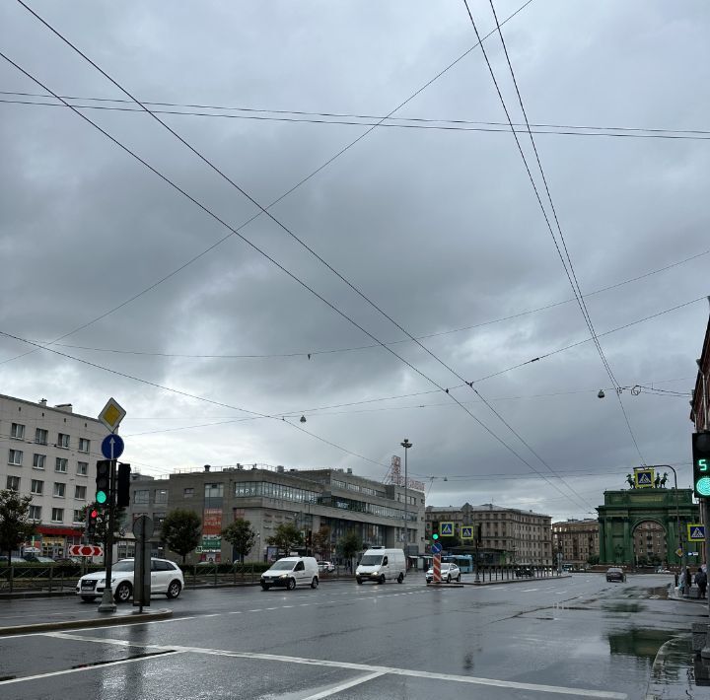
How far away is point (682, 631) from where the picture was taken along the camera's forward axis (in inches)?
685

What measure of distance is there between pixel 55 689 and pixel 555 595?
99.6 ft

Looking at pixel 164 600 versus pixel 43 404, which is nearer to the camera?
pixel 164 600

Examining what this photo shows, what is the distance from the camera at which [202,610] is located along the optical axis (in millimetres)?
19984

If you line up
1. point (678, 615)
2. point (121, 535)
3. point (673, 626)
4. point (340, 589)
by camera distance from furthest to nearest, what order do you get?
point (121, 535)
point (340, 589)
point (678, 615)
point (673, 626)

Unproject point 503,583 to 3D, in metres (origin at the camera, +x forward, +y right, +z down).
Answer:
(53.56, 10.76, 16.91)

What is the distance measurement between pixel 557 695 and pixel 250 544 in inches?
2251

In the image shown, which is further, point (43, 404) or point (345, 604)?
point (43, 404)

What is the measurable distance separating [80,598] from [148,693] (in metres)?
20.4

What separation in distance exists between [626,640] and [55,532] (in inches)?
2432

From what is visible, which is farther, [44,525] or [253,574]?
[44,525]

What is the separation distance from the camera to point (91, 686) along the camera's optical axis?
8.52 meters

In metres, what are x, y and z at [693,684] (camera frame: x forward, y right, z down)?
(9.41, 4.32, 4.27)

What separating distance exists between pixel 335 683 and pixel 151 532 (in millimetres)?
10329

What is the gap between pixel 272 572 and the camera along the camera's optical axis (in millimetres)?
37219

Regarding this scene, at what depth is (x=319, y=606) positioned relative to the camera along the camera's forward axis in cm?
2259

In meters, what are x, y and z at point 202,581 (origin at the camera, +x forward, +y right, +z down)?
(41.69, -8.60, 13.05)

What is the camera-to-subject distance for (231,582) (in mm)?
43562

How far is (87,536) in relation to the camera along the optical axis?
70.9ft

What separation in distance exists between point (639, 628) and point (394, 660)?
9516 millimetres

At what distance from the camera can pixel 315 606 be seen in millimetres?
22531

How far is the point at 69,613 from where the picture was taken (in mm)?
18516

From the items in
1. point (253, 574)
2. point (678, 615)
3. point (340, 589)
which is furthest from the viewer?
point (253, 574)
